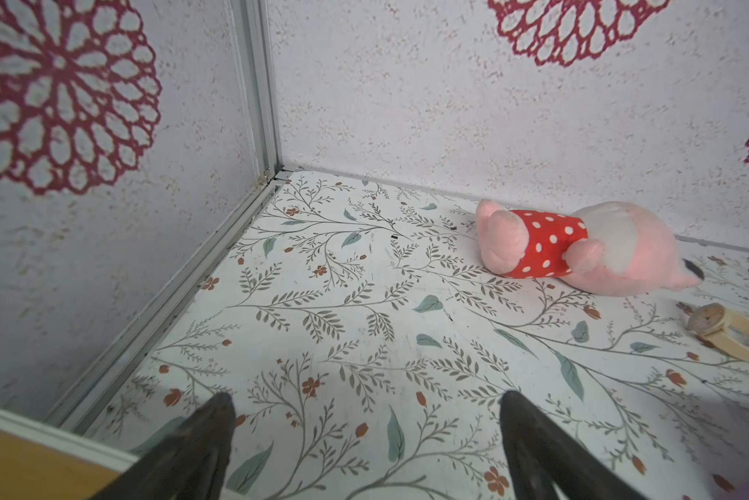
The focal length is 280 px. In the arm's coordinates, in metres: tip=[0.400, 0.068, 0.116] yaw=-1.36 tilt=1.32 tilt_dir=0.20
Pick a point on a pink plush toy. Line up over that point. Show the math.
Pink plush toy: at (579, 247)
Spot straight below the gripper: (356, 491)
Gap right in the image ~ 0.193 m
Gap up in the image ~ 0.150 m
Image right, in the arm's axes = (cos(yaw), sin(yaw)) = (cos(-1.36), sin(-1.36)) = (0.209, -0.978)
Image up, in the arm's axes = (-sin(yaw), cos(yaw)) = (0.978, 0.209)
Move = gap right * image right + gap up * image up = 0.193 * (0.209, -0.978) + 0.150 * (0.978, 0.209) = (0.187, -0.157) m
New position = tip + move = (0.400, 0.068) + (0.187, -0.157) = (0.587, -0.089) m
Distance to move = sqrt(0.187**2 + (-0.157)**2) = 0.244 m
Lined up before moving (within 0.02 m)? 0.244 >= 0.02, so no
